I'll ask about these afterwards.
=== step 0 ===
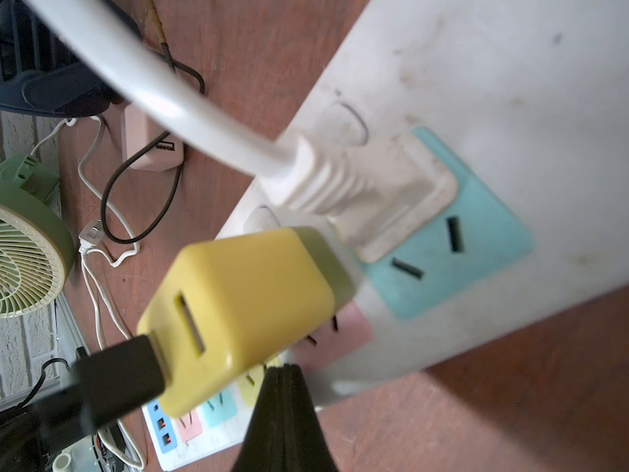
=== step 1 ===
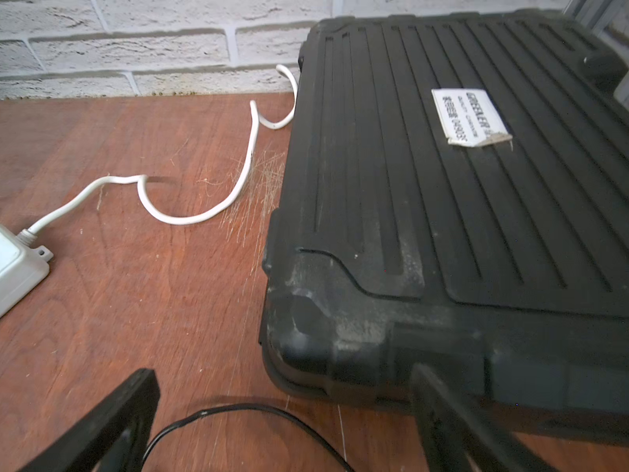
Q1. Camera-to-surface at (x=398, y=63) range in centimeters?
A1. 24.1

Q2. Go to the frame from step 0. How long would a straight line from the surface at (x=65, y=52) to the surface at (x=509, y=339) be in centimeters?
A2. 31.0

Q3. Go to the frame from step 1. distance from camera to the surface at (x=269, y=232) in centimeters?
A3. 14.4

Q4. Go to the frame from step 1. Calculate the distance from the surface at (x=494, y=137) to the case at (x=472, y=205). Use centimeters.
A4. 6.1

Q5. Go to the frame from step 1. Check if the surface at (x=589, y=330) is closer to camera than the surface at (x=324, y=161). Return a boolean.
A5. True

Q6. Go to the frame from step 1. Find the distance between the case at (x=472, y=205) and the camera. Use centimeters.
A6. 15.0

